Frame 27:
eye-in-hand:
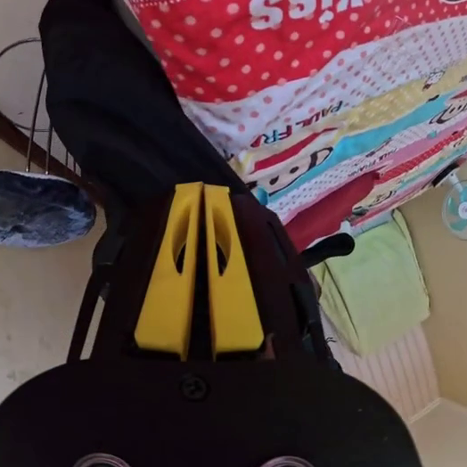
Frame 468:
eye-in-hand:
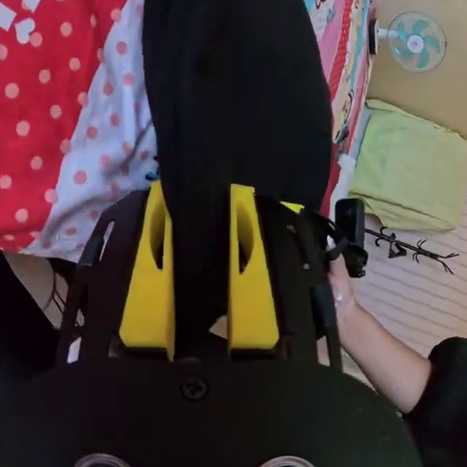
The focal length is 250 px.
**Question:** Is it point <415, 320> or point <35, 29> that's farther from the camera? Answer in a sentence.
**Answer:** Point <415, 320> sits farther back.

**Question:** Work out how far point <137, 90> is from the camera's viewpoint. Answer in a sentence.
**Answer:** It's roughly 13.7 centimeters from the lens.

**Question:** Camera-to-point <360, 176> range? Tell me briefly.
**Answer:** Somewhere near 206.8 centimeters.

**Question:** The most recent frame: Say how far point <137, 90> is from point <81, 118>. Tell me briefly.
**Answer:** Close to 4.5 centimeters.

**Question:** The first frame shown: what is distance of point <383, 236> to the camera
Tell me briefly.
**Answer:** Estimated at 228.7 centimeters.

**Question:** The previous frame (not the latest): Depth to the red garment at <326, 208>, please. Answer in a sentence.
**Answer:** It's 69.3 centimeters away.

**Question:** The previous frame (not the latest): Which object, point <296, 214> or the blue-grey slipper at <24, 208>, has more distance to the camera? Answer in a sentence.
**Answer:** That would be point <296, 214>.

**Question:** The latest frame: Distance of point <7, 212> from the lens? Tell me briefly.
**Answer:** About 10.3 centimeters from the camera.

